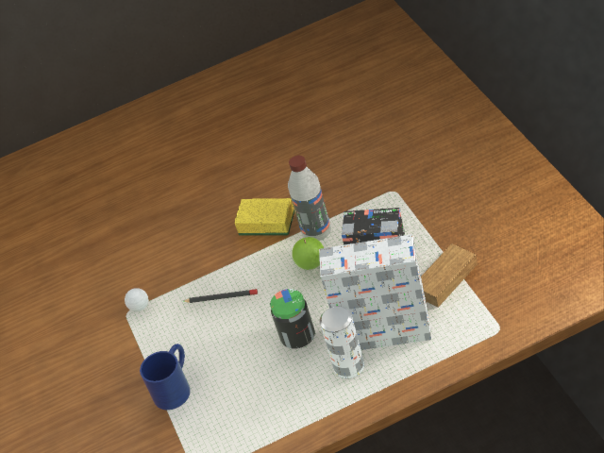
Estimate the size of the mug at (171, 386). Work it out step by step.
Real size ≈ 9.8 cm
Opposite edges: (158, 352), (179, 405)
Size in the image = sqrt((179 - 158)^2 + (405 - 352)^2) = 57 px
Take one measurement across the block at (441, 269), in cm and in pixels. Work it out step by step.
Real size ≈ 6.0 cm
Opposite edges: (433, 262), (458, 284)
Size in the image = sqrt((458 - 433)^2 + (284 - 262)^2) = 33 px
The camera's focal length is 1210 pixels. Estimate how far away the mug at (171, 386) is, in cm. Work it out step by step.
Distance = focal length * real size / size in the image = 1210 * 9.8 / 57 = 208.0 cm
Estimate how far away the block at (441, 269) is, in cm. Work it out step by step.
Distance = focal length * real size / size in the image = 1210 * 6.0 / 33 = 220.0 cm
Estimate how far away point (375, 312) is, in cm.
200.2
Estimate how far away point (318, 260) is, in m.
2.197
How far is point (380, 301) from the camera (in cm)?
198.2
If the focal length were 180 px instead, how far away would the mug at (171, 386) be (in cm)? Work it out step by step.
Distance = focal length * real size / size in the image = 180 * 9.8 / 57 = 30.9 cm
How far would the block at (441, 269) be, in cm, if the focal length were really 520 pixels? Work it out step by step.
Distance = focal length * real size / size in the image = 520 * 6.0 / 33 = 94.5 cm
